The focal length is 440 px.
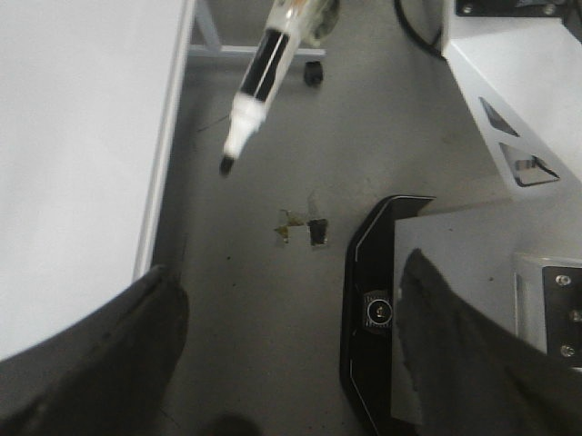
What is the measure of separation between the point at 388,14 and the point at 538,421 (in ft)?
4.467

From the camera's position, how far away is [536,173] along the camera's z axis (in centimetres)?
51.7

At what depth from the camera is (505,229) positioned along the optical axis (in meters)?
0.575

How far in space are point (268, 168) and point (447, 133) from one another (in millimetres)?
483

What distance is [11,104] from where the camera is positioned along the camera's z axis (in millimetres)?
354

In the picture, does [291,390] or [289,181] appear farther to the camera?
[289,181]

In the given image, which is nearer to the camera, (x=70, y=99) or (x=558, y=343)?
(x=558, y=343)

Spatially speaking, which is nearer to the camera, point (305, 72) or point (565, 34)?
point (565, 34)

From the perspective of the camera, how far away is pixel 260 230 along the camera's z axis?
113.5 cm

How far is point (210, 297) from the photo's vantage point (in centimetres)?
109.9

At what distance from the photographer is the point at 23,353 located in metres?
0.074

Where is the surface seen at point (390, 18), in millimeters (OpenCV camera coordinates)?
(282, -511, 1280)

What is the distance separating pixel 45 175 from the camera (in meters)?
0.372

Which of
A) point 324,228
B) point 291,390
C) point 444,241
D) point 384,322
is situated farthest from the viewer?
point 324,228

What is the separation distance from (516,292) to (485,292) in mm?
66

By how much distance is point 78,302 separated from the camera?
0.391 meters

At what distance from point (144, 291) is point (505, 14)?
43.0 centimetres

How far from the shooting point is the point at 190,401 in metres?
1.043

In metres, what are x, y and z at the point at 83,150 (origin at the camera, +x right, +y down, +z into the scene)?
(-0.187, -0.043, 0.402)

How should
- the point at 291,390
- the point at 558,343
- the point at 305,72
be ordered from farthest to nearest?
the point at 305,72, the point at 291,390, the point at 558,343

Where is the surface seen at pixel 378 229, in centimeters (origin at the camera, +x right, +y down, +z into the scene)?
(19.2, 7.0, 98.3)

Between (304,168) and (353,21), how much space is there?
1.521 ft

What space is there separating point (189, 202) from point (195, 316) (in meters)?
0.289
